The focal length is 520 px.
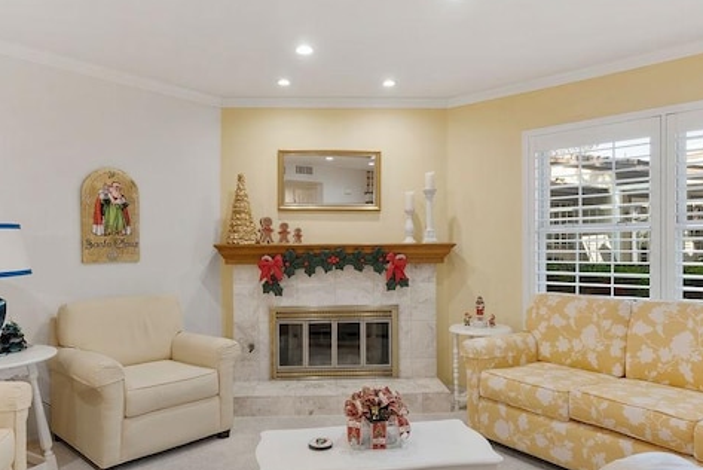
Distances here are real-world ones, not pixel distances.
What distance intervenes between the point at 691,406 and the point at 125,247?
3.86 meters

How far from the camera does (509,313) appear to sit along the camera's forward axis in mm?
4398

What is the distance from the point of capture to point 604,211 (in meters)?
3.95

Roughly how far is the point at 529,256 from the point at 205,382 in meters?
2.73

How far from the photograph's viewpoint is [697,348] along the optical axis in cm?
298

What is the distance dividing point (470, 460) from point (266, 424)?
2050 millimetres

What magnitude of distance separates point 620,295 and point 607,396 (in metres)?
1.24

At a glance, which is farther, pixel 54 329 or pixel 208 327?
pixel 208 327

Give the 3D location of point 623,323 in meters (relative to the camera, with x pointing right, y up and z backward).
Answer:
(1.74, -0.57, -3.35)

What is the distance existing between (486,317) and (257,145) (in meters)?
2.54

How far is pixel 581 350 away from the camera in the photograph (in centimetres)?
345

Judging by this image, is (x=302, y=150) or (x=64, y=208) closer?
(x=64, y=208)

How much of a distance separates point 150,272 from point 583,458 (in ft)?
11.1

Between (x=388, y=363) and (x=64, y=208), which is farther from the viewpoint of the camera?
(x=388, y=363)

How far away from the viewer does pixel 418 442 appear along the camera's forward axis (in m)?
2.39

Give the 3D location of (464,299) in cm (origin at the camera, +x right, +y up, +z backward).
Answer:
(101, -58, -468)

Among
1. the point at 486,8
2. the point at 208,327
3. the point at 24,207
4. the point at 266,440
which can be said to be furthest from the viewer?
the point at 208,327

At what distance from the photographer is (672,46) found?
3544 millimetres

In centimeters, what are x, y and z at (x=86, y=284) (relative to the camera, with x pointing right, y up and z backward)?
(-199, -38, -386)

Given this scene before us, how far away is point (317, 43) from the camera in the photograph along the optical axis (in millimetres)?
3433

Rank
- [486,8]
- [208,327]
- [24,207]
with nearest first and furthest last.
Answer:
[486,8] → [24,207] → [208,327]

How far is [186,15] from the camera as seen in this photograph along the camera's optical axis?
2989 mm

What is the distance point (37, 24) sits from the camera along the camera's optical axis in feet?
10.2
